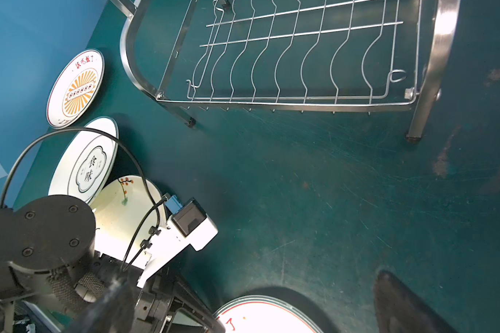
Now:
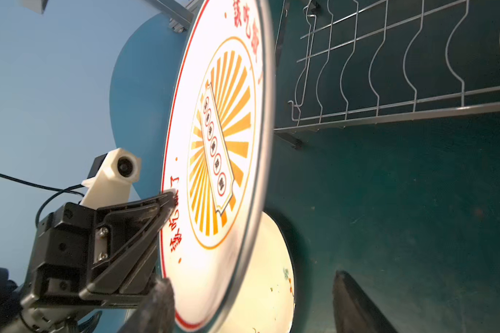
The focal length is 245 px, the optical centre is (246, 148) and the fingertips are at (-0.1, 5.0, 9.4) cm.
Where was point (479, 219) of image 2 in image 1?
[304, 190]
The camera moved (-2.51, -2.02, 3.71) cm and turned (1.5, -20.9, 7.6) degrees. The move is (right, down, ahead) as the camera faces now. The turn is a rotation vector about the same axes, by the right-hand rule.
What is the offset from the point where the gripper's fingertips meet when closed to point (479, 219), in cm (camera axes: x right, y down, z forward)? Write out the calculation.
In image 1: (304, 190)
Lens distortion: small
Corrected for the turn = (304, 190) rotated by (-1.5, 20.9, -7.6) degrees = (420, 189)
Parallax in x = 420 − 479 = -59 px
Pixels from centre = 420 − 246 = 174 px
Depth = (focal length × move right − pixels from centre × move ahead) / parallax = (245 × (-2.51) − 174 × 3.71) / (-59) = (-614.95 − 645.54) / (-59) = -1260.49 / (-59) = 21.4 cm
Right of the camera ≈ 20.4 cm
Down from the camera ≈ 5.9 cm
Offset = (right, down, depth) − fingertips = (20.4, 5.9, 21.4) − (-0.1, 5.0, 9.4) = (20.5, 0.9, 12.0) cm
Would the fingertips close on that exact spot? no
